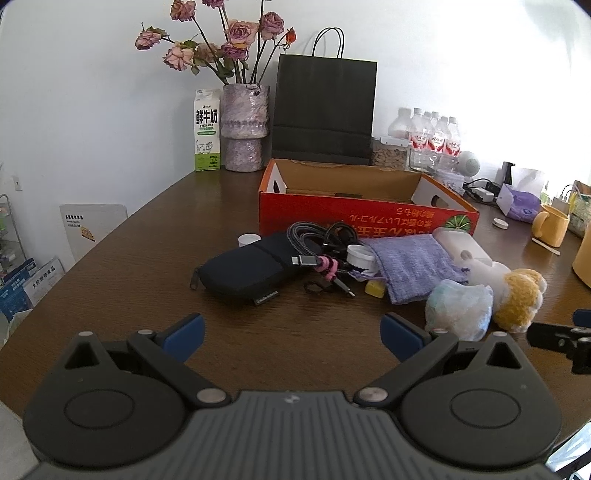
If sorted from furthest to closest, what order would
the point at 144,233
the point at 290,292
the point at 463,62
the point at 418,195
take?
the point at 463,62
the point at 418,195
the point at 144,233
the point at 290,292

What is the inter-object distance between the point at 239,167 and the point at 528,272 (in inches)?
26.99

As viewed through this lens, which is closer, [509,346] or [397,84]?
[509,346]

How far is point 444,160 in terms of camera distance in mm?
714

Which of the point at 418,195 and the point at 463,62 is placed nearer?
the point at 418,195

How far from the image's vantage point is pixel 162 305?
255mm

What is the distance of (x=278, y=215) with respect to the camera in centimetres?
35.4

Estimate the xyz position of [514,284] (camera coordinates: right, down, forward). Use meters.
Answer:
(0.230, 0.038, 0.216)

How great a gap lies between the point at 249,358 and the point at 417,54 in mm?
879

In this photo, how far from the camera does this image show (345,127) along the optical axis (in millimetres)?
647

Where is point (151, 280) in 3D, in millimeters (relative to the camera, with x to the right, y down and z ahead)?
(-164, 39, 289)

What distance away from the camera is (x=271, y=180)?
434 mm

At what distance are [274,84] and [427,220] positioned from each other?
1.926 feet

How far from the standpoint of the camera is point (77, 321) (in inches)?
8.43

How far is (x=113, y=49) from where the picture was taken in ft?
2.035

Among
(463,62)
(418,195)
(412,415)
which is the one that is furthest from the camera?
(463,62)

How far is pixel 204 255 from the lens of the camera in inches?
13.51

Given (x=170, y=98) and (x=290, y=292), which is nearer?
(x=290, y=292)

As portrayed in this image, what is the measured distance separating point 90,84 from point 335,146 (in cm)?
92.8

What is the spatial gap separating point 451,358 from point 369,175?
525mm

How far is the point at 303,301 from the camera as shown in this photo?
0.898 feet

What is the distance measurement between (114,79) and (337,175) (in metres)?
0.848

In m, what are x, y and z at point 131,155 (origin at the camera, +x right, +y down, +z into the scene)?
(-0.571, -0.325, 0.815)
